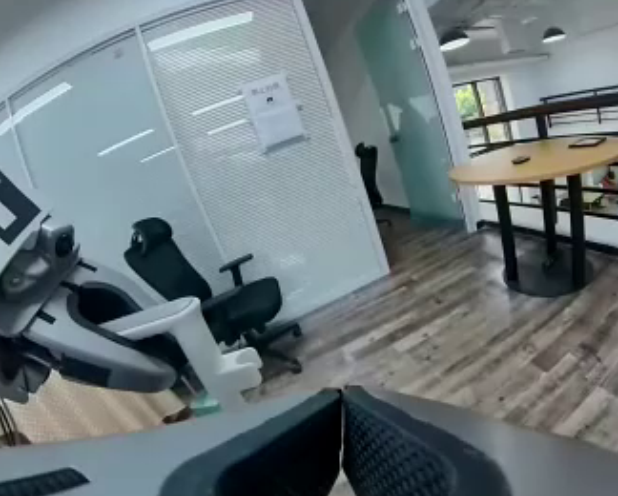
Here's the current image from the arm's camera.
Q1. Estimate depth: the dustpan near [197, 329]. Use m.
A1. 0.19

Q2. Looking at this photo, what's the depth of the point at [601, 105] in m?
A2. 1.03

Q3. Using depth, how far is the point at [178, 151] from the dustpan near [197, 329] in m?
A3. 1.90

